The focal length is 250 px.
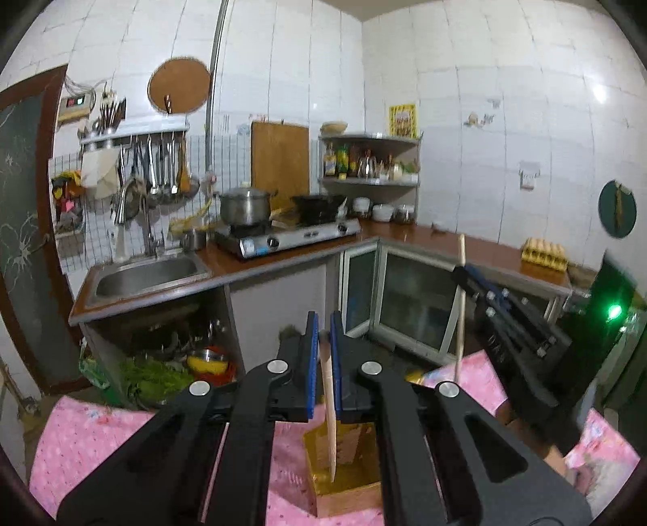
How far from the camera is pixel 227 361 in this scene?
3.371ft

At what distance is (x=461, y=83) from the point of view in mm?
1220

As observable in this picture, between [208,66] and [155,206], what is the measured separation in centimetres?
83.9

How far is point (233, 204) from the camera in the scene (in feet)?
3.408

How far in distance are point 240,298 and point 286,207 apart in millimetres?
805

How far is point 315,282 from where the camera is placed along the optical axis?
1.249 metres

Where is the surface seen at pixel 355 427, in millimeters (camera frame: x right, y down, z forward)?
(33, 170, 209)

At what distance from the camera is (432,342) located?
127.3cm

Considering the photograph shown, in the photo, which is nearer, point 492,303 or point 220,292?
point 492,303

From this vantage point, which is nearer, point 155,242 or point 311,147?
point 155,242

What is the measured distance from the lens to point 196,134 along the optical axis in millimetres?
1092

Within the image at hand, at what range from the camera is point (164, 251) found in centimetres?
106.6

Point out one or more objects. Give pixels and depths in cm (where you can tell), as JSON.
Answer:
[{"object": "gas stove", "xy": [287, 234], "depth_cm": 107.3}, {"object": "open gold box", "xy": [344, 481]}, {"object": "flat wooden utensil", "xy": [330, 409]}, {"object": "egg tray", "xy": [543, 251]}, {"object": "wall rack", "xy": [156, 127], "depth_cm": 88.1}, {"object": "kitchen counter", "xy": [282, 259], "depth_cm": 101.3}]

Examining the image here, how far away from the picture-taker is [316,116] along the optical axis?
5.217 feet

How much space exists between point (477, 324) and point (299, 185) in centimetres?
160.6

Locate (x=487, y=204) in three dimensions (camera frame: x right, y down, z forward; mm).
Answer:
(1081, -353, 1360)

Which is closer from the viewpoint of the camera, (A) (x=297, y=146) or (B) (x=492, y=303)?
(B) (x=492, y=303)

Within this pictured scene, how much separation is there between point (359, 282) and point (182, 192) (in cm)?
106.7
